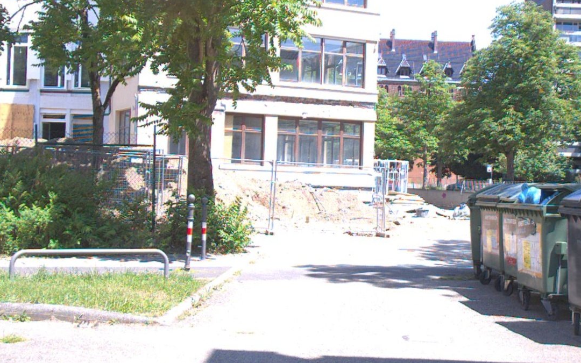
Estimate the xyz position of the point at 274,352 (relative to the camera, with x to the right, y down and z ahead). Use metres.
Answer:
(-0.14, 1.44, 7.69)

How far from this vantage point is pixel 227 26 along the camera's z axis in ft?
44.9

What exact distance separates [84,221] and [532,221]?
27.0ft

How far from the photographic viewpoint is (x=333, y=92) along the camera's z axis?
46.6 metres

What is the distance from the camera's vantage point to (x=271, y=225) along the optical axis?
29253 mm

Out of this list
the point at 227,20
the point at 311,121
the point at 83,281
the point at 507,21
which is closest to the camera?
the point at 83,281

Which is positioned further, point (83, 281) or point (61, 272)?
point (61, 272)

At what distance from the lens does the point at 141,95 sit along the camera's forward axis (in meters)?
42.4

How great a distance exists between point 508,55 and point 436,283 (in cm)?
4400

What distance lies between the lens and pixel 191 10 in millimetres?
13798

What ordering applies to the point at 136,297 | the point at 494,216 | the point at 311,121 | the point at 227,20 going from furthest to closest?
the point at 311,121 > the point at 227,20 > the point at 494,216 > the point at 136,297

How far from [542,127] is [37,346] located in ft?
158

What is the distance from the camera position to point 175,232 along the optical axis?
1610cm

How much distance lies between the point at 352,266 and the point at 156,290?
644 centimetres

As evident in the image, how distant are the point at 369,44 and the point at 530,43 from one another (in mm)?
12949

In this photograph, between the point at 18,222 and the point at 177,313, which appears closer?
the point at 177,313

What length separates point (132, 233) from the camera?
1645cm

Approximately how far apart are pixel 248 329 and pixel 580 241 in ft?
11.2

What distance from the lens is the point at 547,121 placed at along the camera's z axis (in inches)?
2093

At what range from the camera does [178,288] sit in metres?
10.9

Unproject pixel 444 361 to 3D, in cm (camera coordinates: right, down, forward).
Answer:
(133, 149, 752)

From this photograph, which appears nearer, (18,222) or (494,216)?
(494,216)

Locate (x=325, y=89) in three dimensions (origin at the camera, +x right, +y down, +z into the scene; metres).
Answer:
(1.86, -4.71, 46.40)
